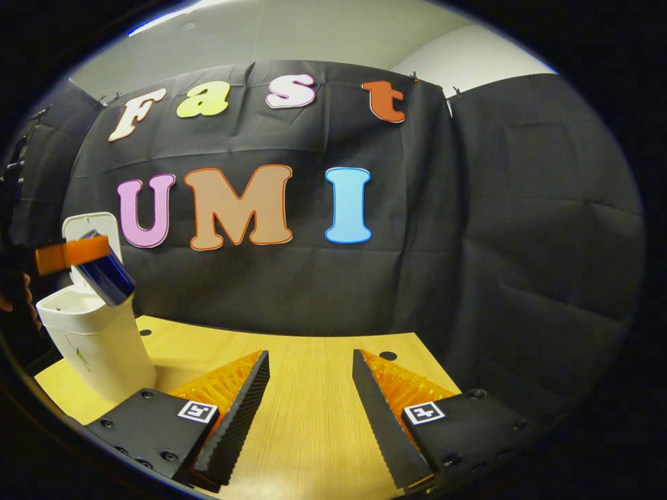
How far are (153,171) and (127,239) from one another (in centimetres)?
31.5

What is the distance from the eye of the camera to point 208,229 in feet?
2.252

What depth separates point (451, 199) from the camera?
30.34 inches

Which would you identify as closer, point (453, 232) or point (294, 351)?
point (294, 351)

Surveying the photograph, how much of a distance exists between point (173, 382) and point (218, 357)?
0.604 feet

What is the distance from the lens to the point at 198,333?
664 mm

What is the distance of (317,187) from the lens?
0.717 meters

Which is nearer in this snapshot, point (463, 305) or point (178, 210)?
point (178, 210)

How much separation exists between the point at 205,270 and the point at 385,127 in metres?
0.873

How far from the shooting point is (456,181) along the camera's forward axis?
0.764 m

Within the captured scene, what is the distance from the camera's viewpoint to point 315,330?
782 millimetres

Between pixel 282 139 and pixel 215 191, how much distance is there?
0.979ft

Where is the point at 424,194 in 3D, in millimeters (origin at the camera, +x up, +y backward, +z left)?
(230, -760, -328)

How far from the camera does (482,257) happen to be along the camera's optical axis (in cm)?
72.6

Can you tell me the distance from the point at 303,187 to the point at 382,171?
27.6 cm

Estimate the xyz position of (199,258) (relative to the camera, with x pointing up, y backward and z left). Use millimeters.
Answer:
(-24, -695, 460)

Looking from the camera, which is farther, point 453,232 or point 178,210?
point 453,232

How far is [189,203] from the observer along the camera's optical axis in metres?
0.666

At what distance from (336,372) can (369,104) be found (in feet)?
3.353

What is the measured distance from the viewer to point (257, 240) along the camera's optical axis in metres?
0.715

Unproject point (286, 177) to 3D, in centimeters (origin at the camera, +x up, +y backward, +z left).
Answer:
(27.1, -69.9, 14.4)
